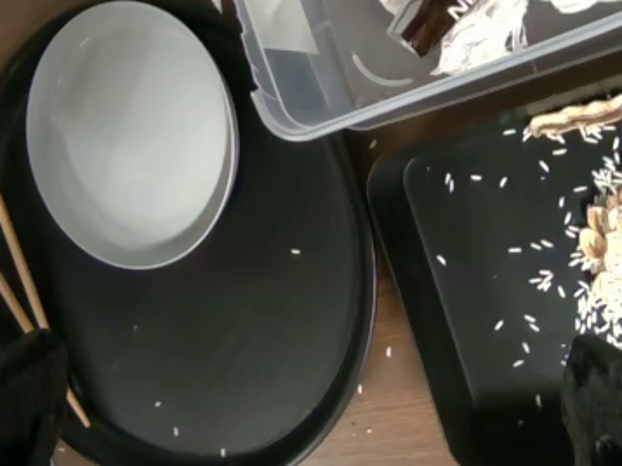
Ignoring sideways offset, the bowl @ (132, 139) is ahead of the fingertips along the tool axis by 309 millimeters.
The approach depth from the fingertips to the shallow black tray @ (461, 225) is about 206 millimeters.
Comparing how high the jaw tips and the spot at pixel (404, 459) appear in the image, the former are higher.
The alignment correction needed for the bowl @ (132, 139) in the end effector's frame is 133 millimeters left and 90 millimeters down.
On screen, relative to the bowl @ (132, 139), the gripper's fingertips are lower.
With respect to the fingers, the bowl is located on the left.
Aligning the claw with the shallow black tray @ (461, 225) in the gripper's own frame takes 84 millimeters right and 99 millimeters down.
